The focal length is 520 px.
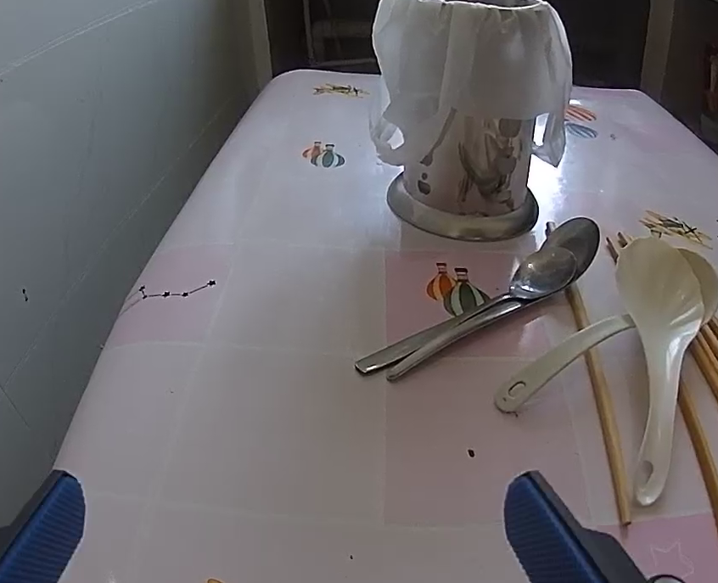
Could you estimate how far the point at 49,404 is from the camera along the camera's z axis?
1.818 feet

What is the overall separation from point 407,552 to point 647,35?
49.88 inches

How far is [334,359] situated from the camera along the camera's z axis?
0.912 ft

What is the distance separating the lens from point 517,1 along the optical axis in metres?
0.328

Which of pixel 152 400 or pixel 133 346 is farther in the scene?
pixel 133 346

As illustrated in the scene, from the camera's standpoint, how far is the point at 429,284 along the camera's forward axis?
33.0 cm

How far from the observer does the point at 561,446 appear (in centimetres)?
23.4

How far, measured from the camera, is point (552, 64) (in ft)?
0.954

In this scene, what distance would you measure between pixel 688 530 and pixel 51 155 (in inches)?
26.92

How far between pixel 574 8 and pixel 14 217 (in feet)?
5.086

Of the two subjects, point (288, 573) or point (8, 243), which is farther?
point (8, 243)

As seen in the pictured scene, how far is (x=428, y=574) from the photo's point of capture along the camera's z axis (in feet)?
0.615

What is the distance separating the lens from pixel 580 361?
0.277 metres

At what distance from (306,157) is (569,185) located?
0.242 meters

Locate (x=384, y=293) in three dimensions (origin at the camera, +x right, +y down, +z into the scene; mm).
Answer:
(15, 1, 321)

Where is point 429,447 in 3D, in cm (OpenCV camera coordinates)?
(3.4, 7.2, 23.6)

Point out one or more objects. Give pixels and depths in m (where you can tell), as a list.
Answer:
- pink patterned table (255, 411): 0.250 m
- utensil holder (467, 122)

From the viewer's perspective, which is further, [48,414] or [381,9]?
[48,414]
